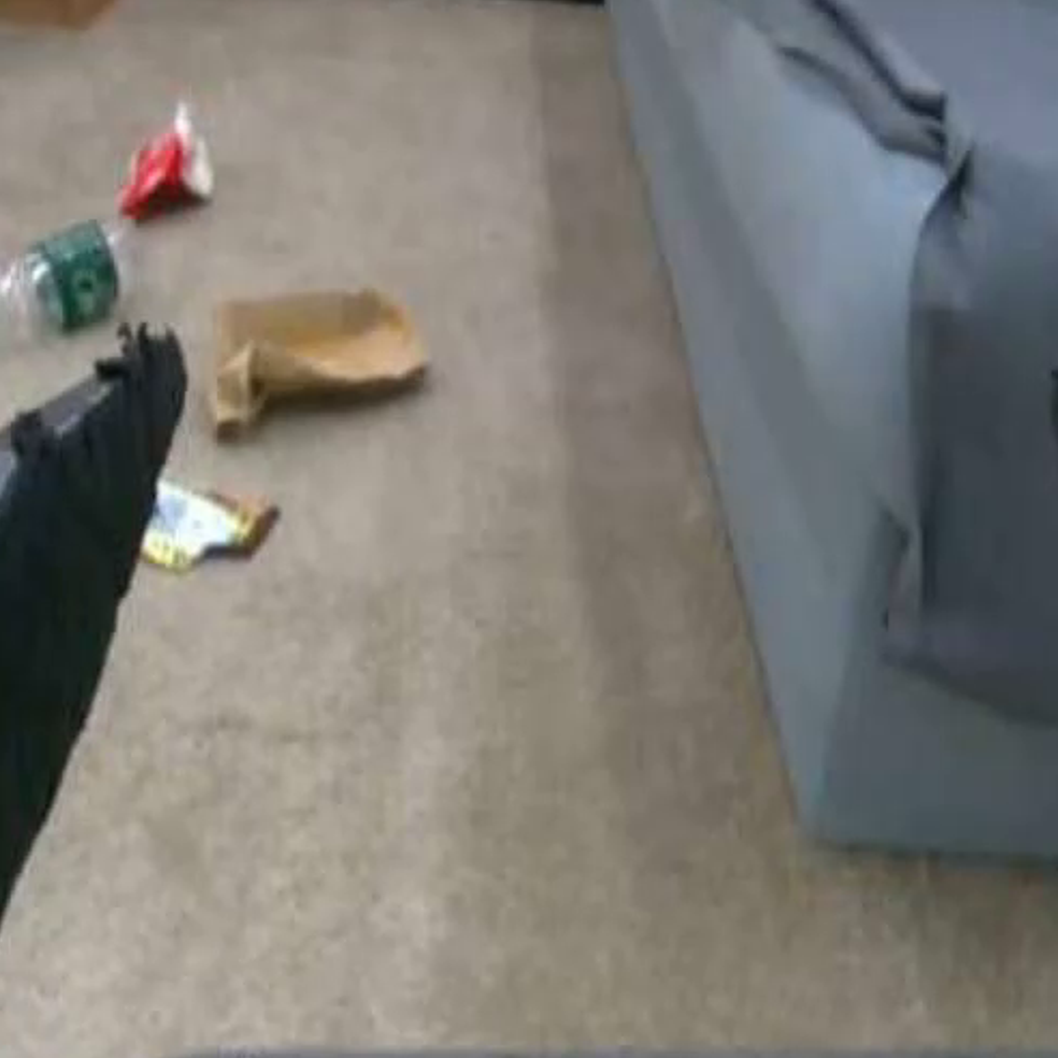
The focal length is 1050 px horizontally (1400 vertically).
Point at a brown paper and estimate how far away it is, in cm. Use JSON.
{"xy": [308, 345], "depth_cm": 84.8}
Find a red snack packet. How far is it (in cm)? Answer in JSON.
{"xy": [173, 166], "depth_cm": 109.6}
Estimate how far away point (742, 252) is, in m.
0.713
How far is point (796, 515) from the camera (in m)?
0.608
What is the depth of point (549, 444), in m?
0.872
